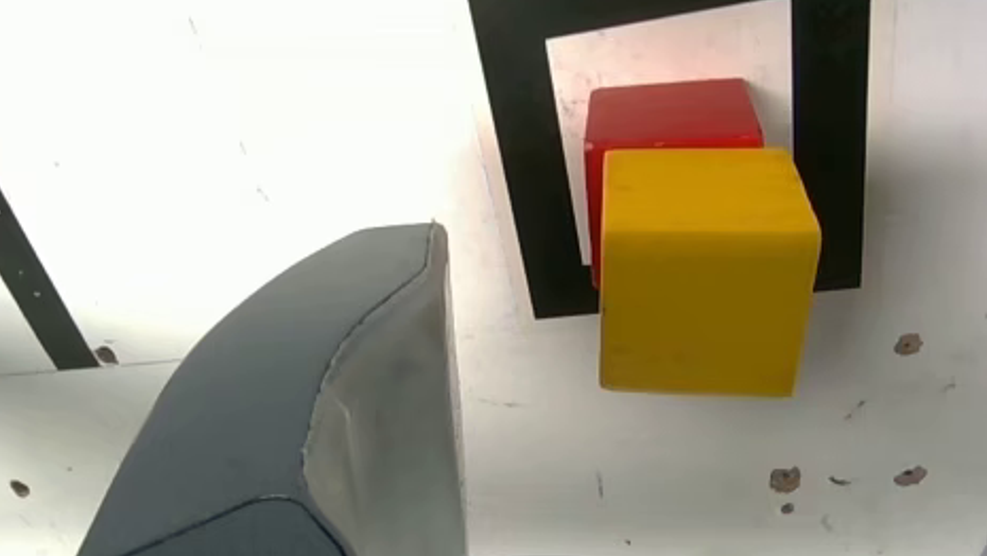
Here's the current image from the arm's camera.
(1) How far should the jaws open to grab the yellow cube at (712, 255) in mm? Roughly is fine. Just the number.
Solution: 39
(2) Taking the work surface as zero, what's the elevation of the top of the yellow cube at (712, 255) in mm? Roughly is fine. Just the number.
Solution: 81
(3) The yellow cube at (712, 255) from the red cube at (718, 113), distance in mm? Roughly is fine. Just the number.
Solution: 57
